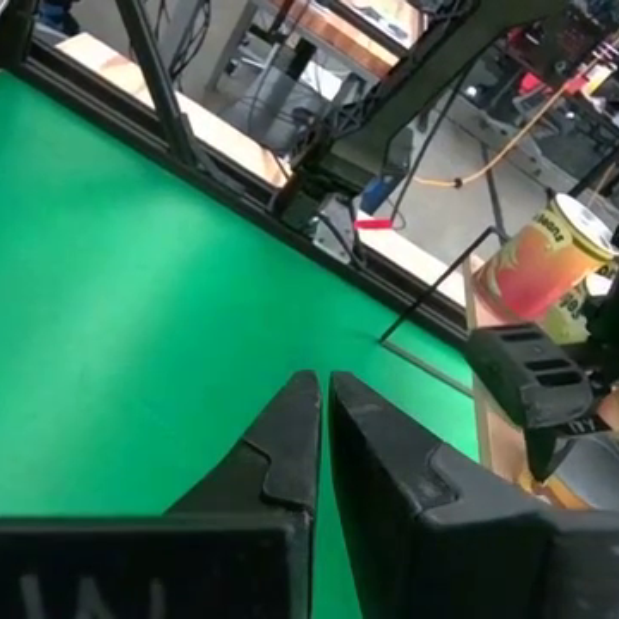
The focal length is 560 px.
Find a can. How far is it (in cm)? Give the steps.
Pixel: (557, 248)
Edges: (494, 312), (593, 217)
Apparent size = sqrt((593 - 494)^2 + (312 - 217)^2) = 137 px
Real size ≈ 10.8 cm
Depth = focal length * real size / apparent size = 560 * 10.8 / 137 = 44.1 cm
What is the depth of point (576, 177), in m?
4.068
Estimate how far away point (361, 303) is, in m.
0.661
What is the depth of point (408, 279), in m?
0.712
